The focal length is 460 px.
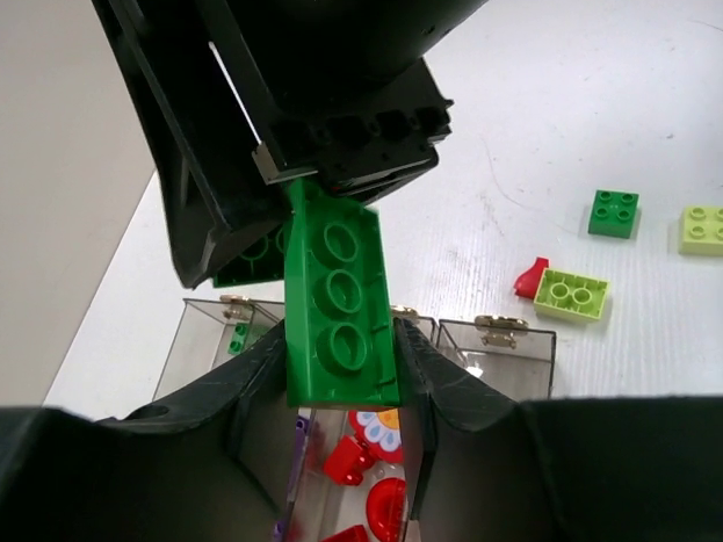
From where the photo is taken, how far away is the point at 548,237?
1.297 ft

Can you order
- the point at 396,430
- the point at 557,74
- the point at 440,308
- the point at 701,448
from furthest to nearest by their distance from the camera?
1. the point at 557,74
2. the point at 440,308
3. the point at 396,430
4. the point at 701,448

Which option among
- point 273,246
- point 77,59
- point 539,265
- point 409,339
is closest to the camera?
point 409,339

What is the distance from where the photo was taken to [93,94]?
1.767ft

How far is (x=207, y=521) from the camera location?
6.7 centimetres

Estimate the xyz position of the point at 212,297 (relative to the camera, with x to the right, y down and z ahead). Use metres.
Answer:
(-0.164, 0.029, 0.500)

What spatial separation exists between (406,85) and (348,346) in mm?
84

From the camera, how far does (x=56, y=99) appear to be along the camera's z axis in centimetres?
50.0

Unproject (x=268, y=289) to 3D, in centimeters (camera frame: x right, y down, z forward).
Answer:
(-9.8, 2.0, 47.9)

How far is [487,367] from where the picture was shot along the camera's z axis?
36.6 cm

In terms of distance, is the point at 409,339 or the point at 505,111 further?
the point at 505,111

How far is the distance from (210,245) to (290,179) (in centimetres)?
3.4

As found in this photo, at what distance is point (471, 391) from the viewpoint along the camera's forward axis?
0.08m

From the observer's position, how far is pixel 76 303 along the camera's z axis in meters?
0.54

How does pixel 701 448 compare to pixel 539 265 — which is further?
pixel 539 265

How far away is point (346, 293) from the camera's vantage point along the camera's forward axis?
134mm

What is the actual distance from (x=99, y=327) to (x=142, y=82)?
493mm

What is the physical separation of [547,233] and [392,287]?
0.14 meters

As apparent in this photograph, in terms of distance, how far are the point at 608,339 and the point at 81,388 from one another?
538 mm

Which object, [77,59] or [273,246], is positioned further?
[77,59]

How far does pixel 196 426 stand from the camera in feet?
0.20

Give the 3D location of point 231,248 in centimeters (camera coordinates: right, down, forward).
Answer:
(-4.0, -0.7, 13.9)

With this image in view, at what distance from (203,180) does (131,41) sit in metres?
0.04
